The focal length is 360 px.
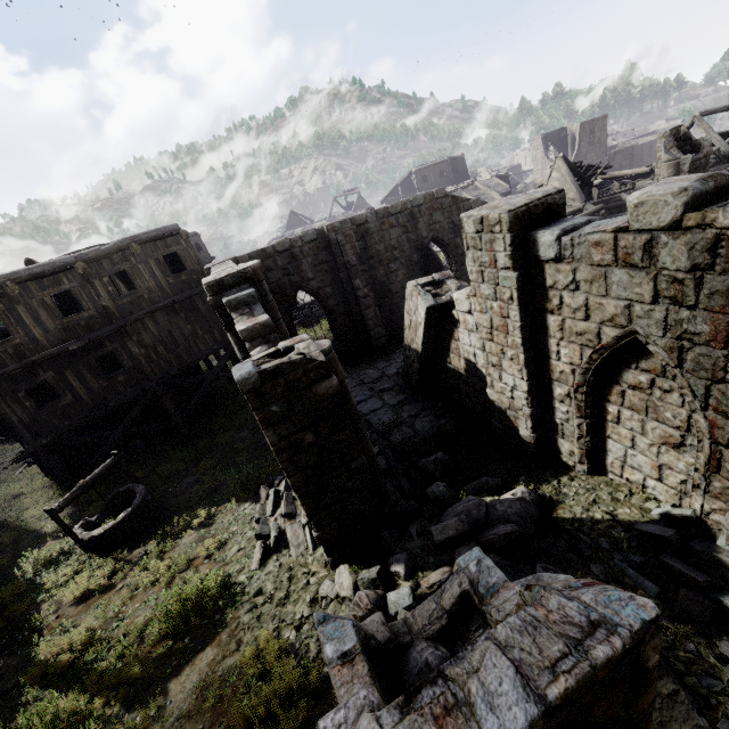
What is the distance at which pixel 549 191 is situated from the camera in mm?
6375

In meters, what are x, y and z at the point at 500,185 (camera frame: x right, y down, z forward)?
(14.51, -19.12, 38.84)

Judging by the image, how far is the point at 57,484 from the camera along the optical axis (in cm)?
1548

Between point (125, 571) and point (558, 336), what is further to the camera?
point (125, 571)

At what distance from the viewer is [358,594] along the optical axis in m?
5.74

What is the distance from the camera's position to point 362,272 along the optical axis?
15594 millimetres

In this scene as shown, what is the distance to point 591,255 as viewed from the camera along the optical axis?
5.38 metres

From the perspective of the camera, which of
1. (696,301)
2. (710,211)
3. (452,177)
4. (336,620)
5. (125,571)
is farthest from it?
(452,177)

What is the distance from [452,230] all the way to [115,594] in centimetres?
1771

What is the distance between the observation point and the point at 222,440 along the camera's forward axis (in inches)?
647

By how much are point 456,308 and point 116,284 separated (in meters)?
20.2

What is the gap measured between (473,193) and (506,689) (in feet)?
141

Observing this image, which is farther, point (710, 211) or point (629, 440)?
point (629, 440)

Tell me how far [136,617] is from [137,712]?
2247mm

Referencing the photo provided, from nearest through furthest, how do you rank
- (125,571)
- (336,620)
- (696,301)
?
(336,620) < (696,301) < (125,571)

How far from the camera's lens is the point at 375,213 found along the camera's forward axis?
51.3 ft

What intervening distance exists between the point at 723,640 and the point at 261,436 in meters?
14.7

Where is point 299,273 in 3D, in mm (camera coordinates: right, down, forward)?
(-2723, -3765, 15156)

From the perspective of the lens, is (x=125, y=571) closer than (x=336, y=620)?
No

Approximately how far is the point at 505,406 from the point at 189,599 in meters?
7.68

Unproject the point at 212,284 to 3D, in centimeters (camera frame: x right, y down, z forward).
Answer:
(-396, -209, 950)

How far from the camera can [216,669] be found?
581 cm

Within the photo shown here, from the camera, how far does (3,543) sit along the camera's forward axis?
11.6m
